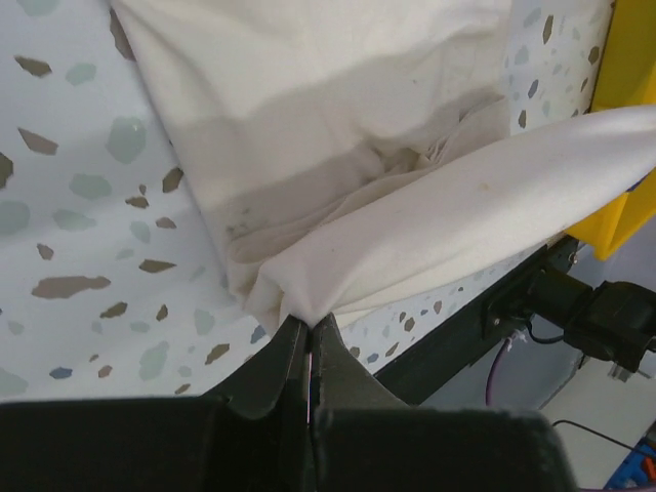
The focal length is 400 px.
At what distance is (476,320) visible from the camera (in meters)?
0.48

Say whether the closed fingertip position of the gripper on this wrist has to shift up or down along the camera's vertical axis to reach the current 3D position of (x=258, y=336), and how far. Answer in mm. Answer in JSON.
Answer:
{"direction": "down", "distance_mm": 37}

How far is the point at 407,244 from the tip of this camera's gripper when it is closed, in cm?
4.4

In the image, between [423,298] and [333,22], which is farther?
[423,298]

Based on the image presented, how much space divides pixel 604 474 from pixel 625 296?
7.683 feet

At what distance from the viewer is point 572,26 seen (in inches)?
13.31

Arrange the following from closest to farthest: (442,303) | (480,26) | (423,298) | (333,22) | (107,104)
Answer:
(107,104) → (333,22) → (480,26) → (423,298) → (442,303)

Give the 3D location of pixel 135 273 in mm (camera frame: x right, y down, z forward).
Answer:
(-103, 12, 205)

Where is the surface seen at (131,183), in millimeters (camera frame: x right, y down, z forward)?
(-94, -30, 184)

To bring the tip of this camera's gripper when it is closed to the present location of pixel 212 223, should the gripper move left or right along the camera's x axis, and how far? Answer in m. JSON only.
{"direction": "left", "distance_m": 0.056}

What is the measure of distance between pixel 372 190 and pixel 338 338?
0.520 feet

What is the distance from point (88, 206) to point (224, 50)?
93mm

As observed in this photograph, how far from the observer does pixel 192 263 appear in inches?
8.75

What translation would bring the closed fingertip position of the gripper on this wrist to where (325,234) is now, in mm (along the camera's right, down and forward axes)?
(5, -30, 7)

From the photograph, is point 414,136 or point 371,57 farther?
point 414,136

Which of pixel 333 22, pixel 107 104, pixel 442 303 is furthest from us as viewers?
pixel 442 303

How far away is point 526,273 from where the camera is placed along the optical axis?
0.49 metres

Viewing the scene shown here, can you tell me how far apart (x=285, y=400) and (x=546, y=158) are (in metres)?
0.17

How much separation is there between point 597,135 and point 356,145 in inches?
5.01

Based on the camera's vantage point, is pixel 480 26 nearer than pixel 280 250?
No

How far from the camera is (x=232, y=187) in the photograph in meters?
0.21

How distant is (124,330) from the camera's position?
0.21 m

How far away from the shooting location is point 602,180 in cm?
18.9

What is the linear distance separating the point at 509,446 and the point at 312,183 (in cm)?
21.5

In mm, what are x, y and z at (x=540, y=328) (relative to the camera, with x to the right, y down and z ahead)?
(321, 123, 617)

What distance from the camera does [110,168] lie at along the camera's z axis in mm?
176

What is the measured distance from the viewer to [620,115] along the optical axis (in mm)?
204
